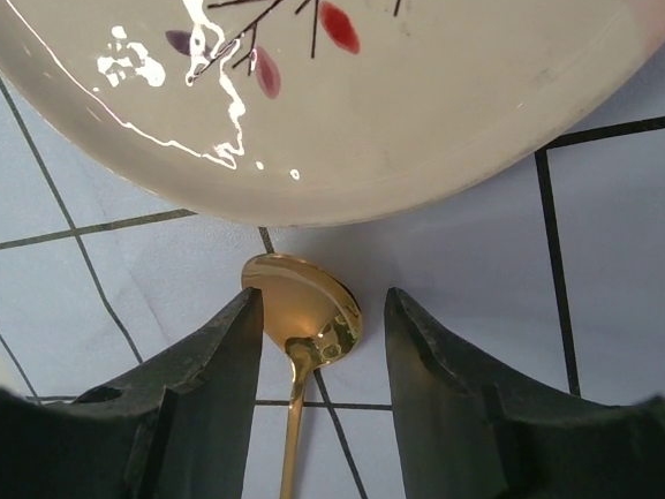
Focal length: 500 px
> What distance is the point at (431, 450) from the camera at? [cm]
8.5 centimetres.
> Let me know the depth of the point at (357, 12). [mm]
114 millimetres.
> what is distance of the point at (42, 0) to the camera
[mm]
140 millimetres.
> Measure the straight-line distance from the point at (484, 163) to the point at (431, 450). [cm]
6.5 centimetres.
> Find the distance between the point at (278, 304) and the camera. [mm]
164 millimetres.
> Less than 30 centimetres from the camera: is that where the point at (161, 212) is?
Yes.
